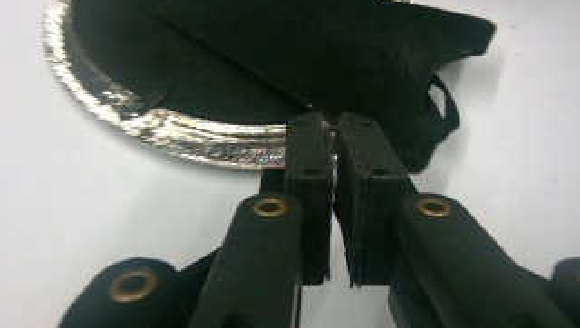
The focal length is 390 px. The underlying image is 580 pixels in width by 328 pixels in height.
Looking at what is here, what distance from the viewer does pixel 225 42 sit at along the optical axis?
15.2 cm

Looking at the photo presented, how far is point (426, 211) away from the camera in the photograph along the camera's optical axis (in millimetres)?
74

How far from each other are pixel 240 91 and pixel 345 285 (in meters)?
0.07

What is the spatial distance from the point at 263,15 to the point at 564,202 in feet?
0.42

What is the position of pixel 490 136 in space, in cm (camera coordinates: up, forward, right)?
(1.0, 13.6, 7.1)

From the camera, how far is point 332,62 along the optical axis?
0.439ft

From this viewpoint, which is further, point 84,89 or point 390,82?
point 84,89

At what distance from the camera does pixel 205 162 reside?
0.449 feet

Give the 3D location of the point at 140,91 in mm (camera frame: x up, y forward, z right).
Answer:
(27, 150, -56)

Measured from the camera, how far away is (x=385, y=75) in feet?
0.41

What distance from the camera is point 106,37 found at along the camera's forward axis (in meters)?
0.17

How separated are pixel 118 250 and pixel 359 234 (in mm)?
86

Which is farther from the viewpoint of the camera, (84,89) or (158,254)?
(84,89)

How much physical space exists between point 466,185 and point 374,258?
64 millimetres

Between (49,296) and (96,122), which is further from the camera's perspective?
(96,122)

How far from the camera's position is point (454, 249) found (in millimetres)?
63

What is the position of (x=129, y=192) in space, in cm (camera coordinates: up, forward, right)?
(-1.0, 14.0, -5.6)

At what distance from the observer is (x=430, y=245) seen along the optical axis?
0.210ft

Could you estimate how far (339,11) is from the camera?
15.1cm

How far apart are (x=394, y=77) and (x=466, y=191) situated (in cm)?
4.5

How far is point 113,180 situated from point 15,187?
0.120 feet
